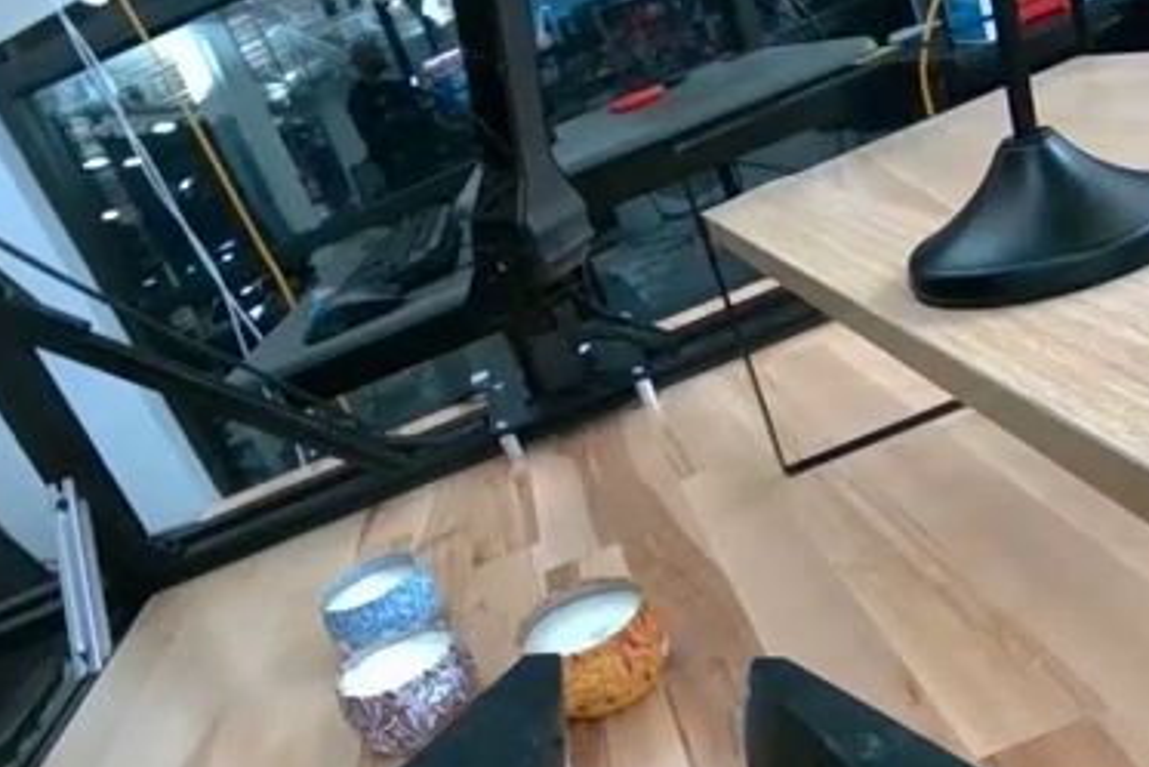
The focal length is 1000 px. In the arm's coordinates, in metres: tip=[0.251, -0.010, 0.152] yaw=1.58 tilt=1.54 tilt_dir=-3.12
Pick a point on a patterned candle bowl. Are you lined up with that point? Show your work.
Patterned candle bowl: pixel (596, 626)
Where the gripper would land if lowered vertically: below the image
Offset right in the image ≈ -0.055 m
Offset up in the image ≈ 0.270 m
Image right, in the arm's axes = (cos(yaw), sin(yaw)) = (cos(1.58), sin(1.58)) = (-0.009, 1.000)
Image up, in the arm's axes = (-sin(yaw), cos(yaw)) = (-1.000, -0.009)
Move = offset right × image right + offset up × image up = -0.055 × (-0.009, 1.000) + 0.270 × (-1.000, -0.009) = (-0.270, -0.057) m
Target = tip + move = (0.251, -0.010) + (-0.270, -0.057) = (-0.019, -0.067) m
Distance to move = √((-0.270)² + (-0.057)²) = 0.276 m
Lined up (within 0.02 m)? 0.276 ≥ 0.02, so no
